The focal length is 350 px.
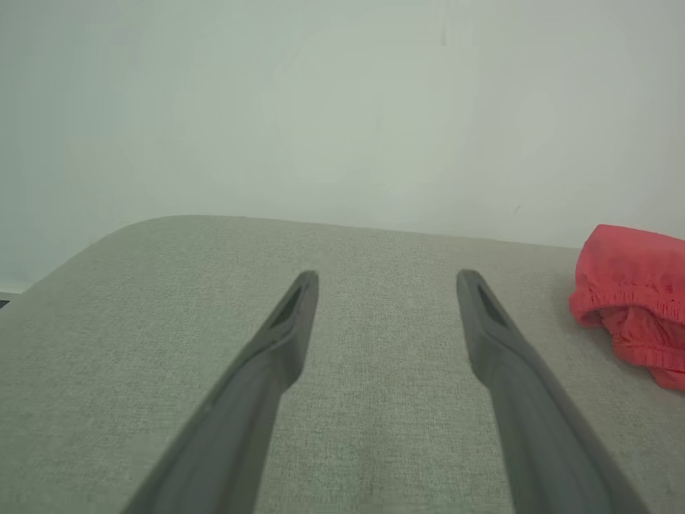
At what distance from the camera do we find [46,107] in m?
0.581

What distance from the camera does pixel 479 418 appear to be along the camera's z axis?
0.206 meters

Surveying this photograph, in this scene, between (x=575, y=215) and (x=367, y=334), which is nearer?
(x=367, y=334)

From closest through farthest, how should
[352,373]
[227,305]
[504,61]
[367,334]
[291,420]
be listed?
[291,420] → [352,373] → [367,334] → [227,305] → [504,61]

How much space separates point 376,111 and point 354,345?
0.414m

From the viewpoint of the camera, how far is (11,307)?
0.303 metres

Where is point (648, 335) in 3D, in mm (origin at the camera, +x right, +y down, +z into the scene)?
(230, 59, 227)

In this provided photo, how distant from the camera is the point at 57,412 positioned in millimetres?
216

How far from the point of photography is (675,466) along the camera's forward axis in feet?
0.582

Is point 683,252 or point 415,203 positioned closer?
point 683,252

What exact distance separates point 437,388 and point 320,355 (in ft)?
0.282

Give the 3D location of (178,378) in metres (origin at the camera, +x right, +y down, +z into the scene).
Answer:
(-0.108, 0.080, 0.236)

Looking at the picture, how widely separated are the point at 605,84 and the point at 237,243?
0.595 m

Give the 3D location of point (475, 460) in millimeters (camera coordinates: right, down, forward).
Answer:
(77, 118, 185)

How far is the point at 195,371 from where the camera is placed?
240mm

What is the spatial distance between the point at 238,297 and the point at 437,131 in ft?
1.363

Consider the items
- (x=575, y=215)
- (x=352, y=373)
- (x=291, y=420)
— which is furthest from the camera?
(x=575, y=215)

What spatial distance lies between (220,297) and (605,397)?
313mm

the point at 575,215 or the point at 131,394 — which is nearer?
the point at 131,394

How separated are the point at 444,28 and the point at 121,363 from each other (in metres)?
0.558

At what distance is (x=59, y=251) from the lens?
0.690m

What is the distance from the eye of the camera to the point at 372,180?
1.941 feet

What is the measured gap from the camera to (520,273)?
36.2cm
